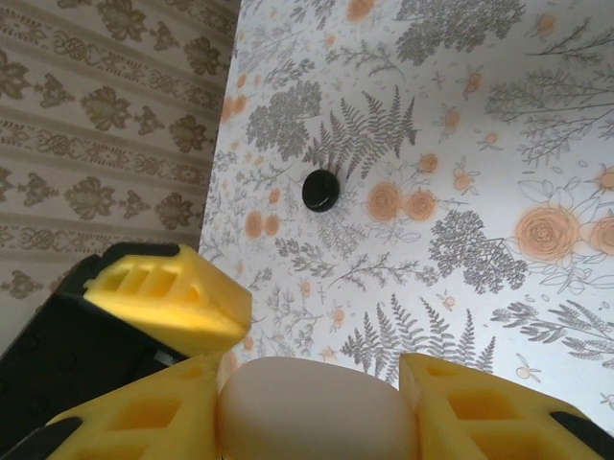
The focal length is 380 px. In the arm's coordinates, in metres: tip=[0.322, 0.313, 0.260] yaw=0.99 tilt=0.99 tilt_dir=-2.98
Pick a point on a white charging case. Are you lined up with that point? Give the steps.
White charging case: pixel (317, 414)
Where the gripper would land if lowered vertically: (314, 372)
Offset right in the picture ~ 0.018 m
Offset up in the picture ~ -0.004 m
Picture right, in the arm's axes = (cos(yaw), sin(yaw)) = (cos(0.99), sin(0.99)) = (0.549, 0.836)
Picture up, in the arm's axes = (-sin(yaw), cos(yaw)) = (-0.836, 0.549)
Move = offset right * picture right + offset up * picture up = 0.018 * (0.549, 0.836) + (-0.004) * (-0.836, 0.549) = (0.013, 0.013) m
New position = tip + move = (0.322, 0.313) + (0.013, 0.013) = (0.335, 0.326) m
Length of the move = sqrt(0.013**2 + 0.013**2) = 0.018 m
Lined up (within 0.02 m)? 0.018 < 0.02, so yes
